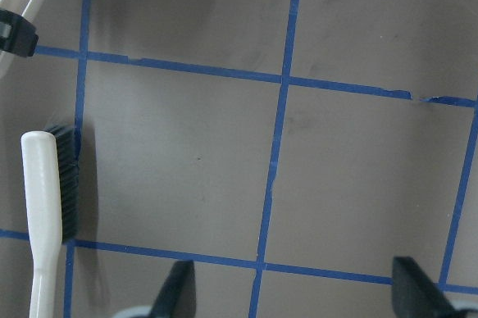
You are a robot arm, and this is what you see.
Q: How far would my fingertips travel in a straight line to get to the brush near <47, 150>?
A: 35.9 centimeters
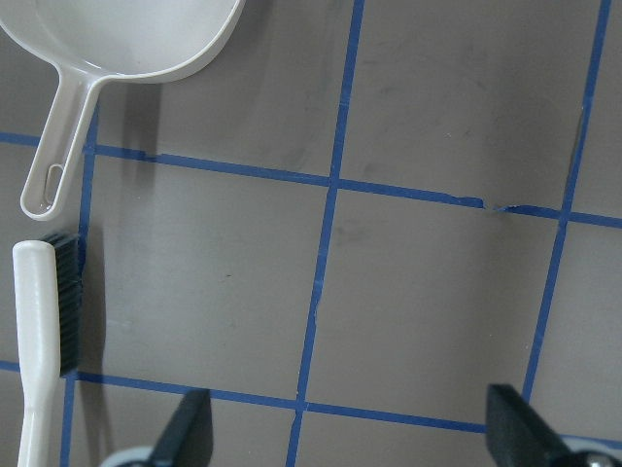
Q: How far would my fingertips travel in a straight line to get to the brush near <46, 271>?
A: 35.5 centimeters
